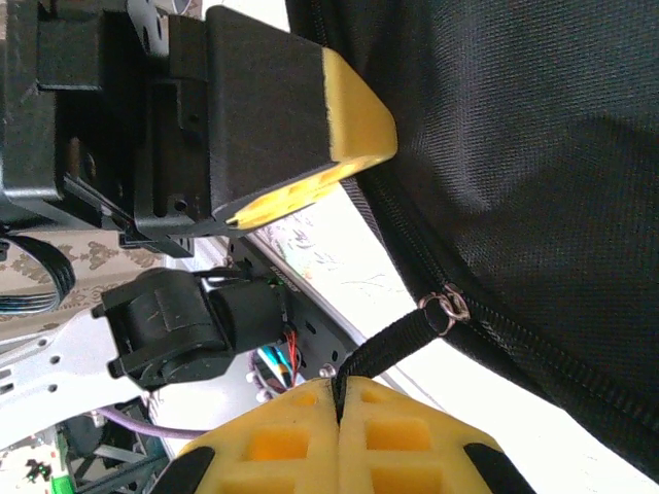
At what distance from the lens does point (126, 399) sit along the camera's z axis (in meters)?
0.28

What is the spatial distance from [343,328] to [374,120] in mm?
232

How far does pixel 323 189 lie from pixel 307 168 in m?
0.03

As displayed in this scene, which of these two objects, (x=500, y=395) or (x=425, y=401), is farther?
(x=425, y=401)

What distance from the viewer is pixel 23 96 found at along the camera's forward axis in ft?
0.27

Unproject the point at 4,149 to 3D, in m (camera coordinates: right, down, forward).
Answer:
(-0.066, -0.019, 0.080)

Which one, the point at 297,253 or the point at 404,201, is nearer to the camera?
the point at 404,201

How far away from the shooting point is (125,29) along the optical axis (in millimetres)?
96

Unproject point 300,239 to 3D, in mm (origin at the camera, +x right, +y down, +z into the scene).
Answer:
(-29, -7, 361)

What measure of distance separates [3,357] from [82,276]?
13.66 inches

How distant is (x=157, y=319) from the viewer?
0.29 m

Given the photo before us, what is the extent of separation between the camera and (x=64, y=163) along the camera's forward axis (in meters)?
0.08

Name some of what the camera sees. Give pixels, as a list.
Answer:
- small metal ring [448,304]

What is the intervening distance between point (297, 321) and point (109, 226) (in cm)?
26.4

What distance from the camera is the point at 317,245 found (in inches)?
13.52

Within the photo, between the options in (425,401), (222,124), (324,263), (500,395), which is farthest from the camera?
(324,263)

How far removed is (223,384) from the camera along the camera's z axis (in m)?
0.53

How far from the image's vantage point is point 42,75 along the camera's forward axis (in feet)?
0.27
